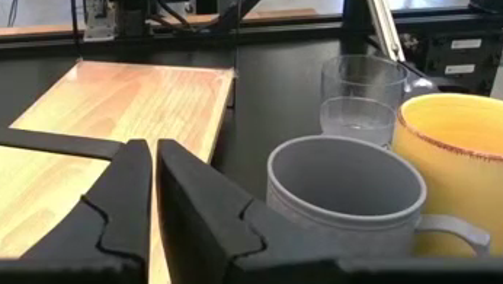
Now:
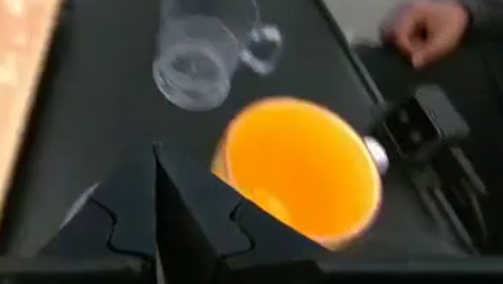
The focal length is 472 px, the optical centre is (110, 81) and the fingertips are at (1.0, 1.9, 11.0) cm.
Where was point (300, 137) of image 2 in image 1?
[466, 123]
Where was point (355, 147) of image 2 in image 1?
out of view
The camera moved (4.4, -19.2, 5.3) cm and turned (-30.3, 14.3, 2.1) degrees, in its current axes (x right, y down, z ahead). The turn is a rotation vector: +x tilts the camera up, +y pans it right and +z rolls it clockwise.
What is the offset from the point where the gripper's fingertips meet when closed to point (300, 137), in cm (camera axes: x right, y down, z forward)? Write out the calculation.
Match in image 1: (466, 123)
Lens distortion: small
With the camera's turn undone = (466, 123) rotated by (30.3, -14.3, -2.1) degrees = (327, -140)
Shift in y = -140 − 137 = -277 px
Pixels from centre = -140 − 81 = -221 px
Depth = (focal length × move down − pixels from centre × move ahead) ÷ shift = (472 × (-19.2) − (-221) × 5.3) ÷ (-277) = (-9062.4 − (-1171.3)) ÷ (-277) = -7891.1 ÷ (-277) = 28.5 cm
Right of the camera = (x − centre x) × depth ÷ focal length = (300 − 110) × 28.5 ÷ 472 = 11.5 cm
Down from the camera = (y − centre y) × depth ÷ focal length = (137 − 81) × 28.5 ÷ 472 = 3.4 cm
From the fingertips = (right, down, depth) − fingertips = (11.5, 3.4, 28.5) − (1.0, 1.9, 11.0) = (10.5, 1.5, 17.5) cm
Is that point where the fingertips would close? no
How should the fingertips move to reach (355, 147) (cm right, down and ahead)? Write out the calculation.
Match in image 1: out of view, so can't triangulate
Estimated depth ≈ 26.8 cm
Right of the camera ≈ 14.1 cm
Down from the camera ≈ 3.8 cm
From the fingertips = (right, down, depth) − fingertips = (14.1, 3.8, 26.8) − (1.0, 1.9, 11.0) = (13.1, 1.9, 15.8) cm
Is that point where the fingertips would close? no
